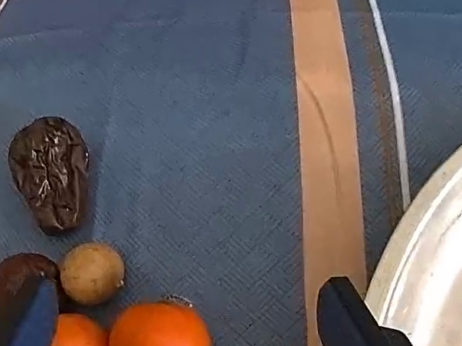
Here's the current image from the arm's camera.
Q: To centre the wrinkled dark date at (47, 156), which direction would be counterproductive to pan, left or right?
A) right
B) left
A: A
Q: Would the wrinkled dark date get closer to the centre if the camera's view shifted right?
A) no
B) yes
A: A
